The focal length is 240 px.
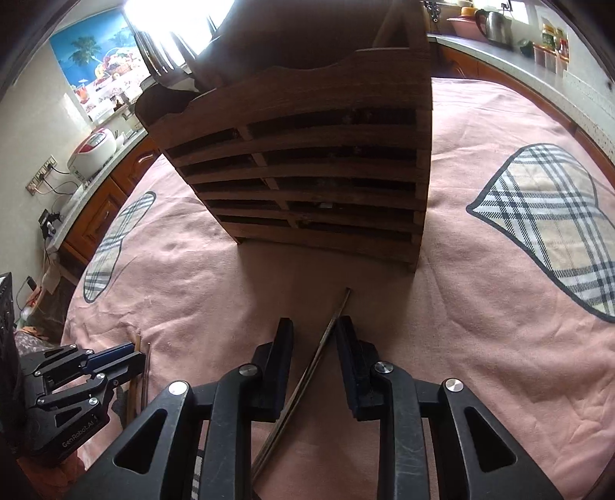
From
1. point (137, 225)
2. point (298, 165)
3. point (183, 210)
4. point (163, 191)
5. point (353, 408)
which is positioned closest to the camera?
point (353, 408)

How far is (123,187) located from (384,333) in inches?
47.54

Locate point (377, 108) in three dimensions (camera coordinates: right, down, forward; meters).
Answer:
(0.021, -0.050, 0.062)

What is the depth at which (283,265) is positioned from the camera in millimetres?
157

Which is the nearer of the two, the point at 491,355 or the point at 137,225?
the point at 491,355

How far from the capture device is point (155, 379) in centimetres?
13.5

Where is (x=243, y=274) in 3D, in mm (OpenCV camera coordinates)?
(-50, 8, 164)

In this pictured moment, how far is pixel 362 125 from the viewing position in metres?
0.069

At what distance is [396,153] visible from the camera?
74mm

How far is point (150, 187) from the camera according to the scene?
34.1cm

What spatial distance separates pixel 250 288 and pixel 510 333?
0.537 feet

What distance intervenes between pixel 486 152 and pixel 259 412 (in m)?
0.265

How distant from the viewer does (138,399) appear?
128mm

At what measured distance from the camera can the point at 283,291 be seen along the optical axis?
0.147 metres

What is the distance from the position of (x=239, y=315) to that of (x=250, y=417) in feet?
0.278

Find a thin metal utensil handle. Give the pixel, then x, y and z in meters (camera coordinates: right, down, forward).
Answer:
[330,330], at (0.010, 0.036, 0.125)

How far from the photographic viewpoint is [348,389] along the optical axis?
8.1 centimetres

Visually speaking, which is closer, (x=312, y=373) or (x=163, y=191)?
(x=312, y=373)
